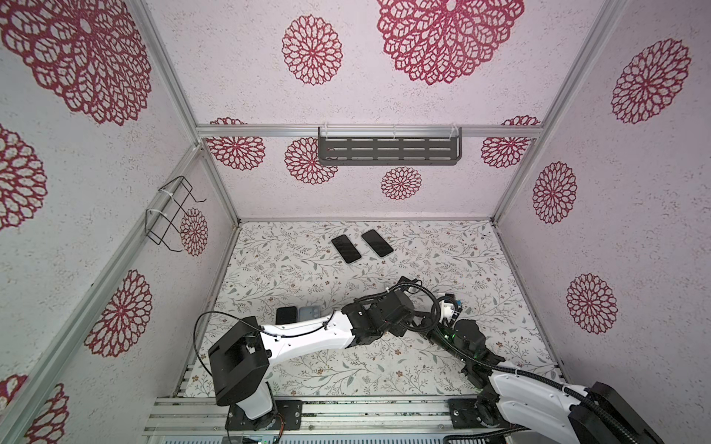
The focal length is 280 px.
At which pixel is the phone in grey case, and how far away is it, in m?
(349, 252), 1.119 m
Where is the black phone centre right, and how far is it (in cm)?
(377, 242), 114.6 cm
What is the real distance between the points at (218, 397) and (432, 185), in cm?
103.1
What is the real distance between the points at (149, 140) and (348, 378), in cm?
87.5
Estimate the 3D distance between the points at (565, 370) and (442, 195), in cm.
75.2
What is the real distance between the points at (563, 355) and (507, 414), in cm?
44.1
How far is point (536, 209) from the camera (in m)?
1.03
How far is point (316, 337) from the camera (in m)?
0.50
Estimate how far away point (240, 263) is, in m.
1.08
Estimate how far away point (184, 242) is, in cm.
91.8
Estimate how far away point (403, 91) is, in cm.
86.3
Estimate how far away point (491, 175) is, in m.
1.12
